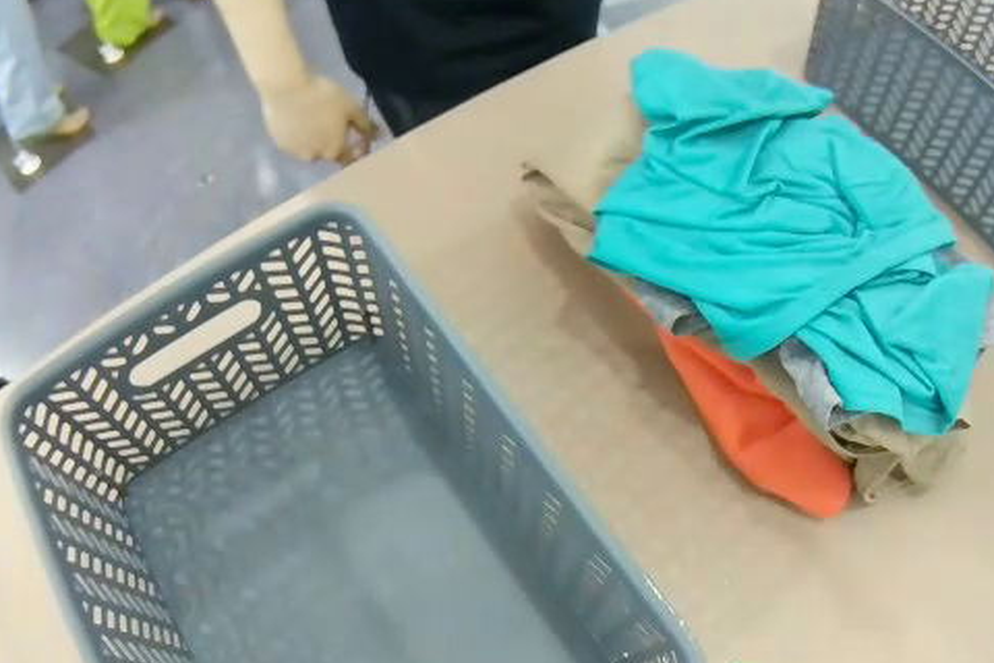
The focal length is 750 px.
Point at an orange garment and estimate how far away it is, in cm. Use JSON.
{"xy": [758, 434], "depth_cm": 42.3}
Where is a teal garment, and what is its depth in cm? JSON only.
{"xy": [758, 206], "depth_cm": 38.2}
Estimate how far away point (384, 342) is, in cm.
47.1
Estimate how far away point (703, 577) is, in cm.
41.9
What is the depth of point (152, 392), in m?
0.40
